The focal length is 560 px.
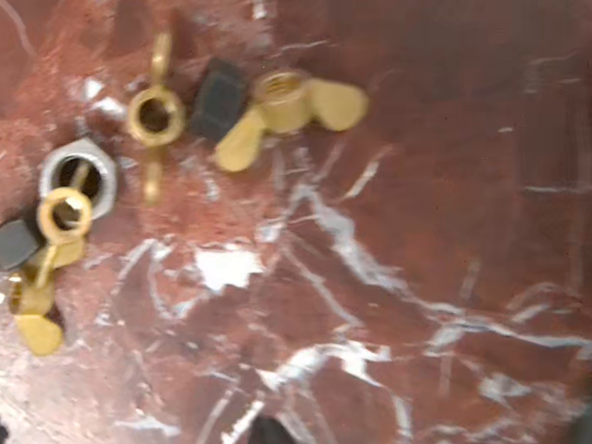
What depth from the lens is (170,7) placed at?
17.1 centimetres

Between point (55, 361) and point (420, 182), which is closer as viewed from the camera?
point (55, 361)

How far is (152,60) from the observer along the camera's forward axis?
6.77 inches

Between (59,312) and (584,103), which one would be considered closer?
(59,312)

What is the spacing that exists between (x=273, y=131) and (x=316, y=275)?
1.98 inches

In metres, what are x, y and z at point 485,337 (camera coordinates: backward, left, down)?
(-0.221, -0.058, 0.033)

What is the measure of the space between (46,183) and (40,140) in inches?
0.70

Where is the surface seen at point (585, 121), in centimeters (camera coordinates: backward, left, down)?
(-21.5, -8.9, -3.3)

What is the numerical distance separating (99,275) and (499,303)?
0.436 feet

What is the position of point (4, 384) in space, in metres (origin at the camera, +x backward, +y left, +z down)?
(-0.179, 0.097, 0.053)

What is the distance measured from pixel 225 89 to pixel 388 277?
84 millimetres

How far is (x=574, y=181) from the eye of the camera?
21.8cm

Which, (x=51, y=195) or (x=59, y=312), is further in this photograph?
(x=59, y=312)

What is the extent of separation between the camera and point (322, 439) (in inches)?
8.37

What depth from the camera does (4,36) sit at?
0.16m

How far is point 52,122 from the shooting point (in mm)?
167

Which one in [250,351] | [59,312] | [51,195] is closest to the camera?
[51,195]

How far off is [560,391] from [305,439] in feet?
0.28

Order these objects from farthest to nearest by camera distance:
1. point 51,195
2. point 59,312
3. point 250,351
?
point 250,351, point 59,312, point 51,195

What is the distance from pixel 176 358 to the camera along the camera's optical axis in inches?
7.63

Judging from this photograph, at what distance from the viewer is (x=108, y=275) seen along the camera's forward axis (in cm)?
18.2

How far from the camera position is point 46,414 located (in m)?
0.18
